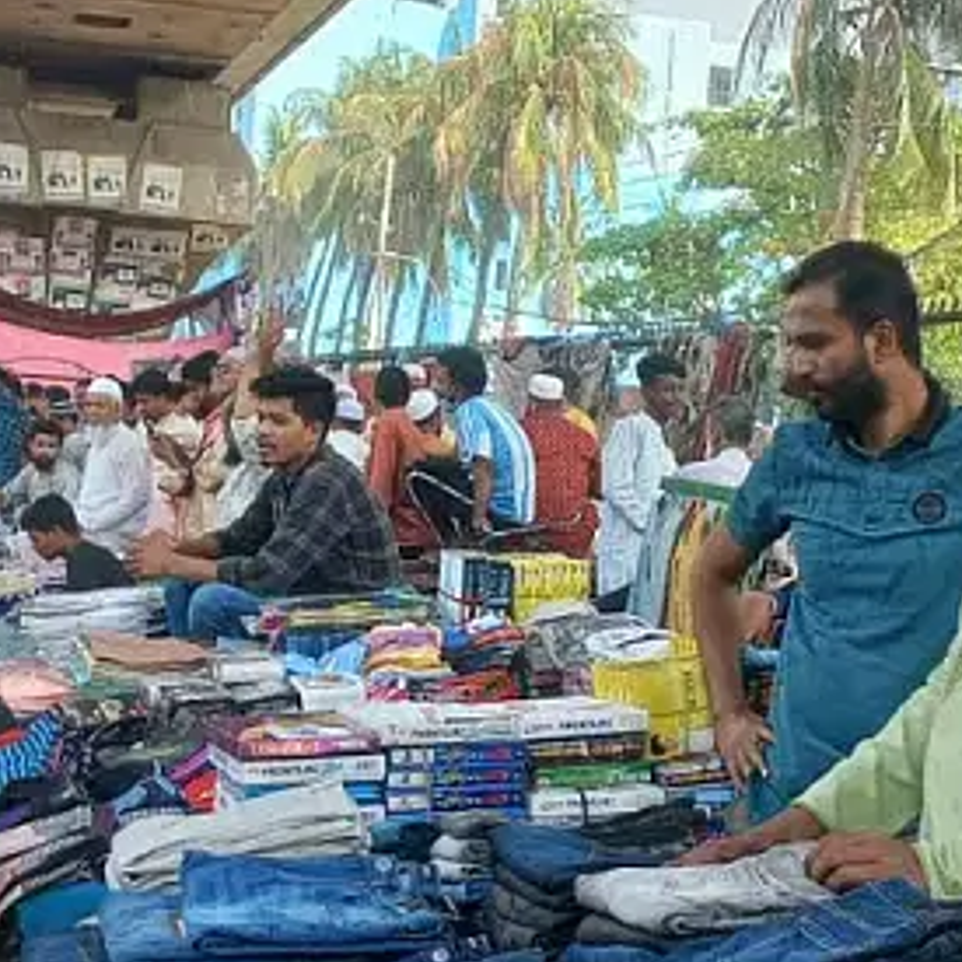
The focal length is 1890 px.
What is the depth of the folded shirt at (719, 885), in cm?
251.4
